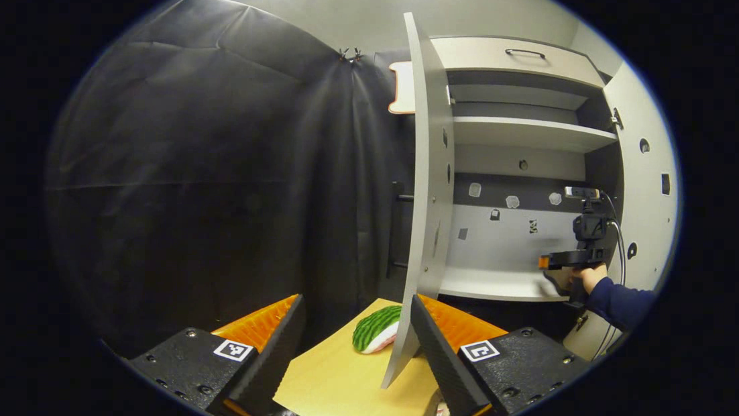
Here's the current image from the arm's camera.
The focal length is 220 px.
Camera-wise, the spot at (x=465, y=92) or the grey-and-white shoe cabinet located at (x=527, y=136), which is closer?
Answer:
grey-and-white shoe cabinet located at (x=527, y=136)
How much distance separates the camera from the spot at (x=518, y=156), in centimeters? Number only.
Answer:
52.2
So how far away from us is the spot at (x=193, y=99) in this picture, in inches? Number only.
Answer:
14.1
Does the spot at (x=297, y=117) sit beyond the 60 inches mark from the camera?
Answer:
no
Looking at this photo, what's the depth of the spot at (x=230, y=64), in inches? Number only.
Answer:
16.4
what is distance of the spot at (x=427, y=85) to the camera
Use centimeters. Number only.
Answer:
21.7
